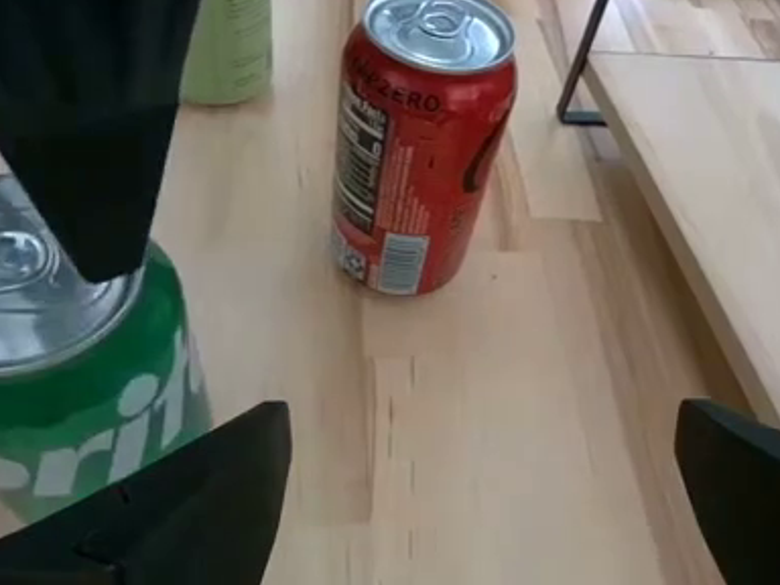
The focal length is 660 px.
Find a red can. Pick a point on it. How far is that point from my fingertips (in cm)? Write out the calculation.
Where the fingertips would meet: at (495, 424), depth ~ 10.9 cm
Red can: at (419, 135), depth ~ 22.8 cm
Ahead = object depth - fingertip depth = 22.8 - 10.9 = 11.9 cm
Right of the fingertips ~ -1.5 cm
Down from the fingertips ~ -7.9 cm
Straight-line distance = sqrt(ahead**2 + right**2 + down**2) = sqrt(11.9**2 + (-1.5)**2 + (-7.9)**2) = 14.4 cm
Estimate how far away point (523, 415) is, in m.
0.282
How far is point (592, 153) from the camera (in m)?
0.399
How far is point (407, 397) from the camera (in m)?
0.279
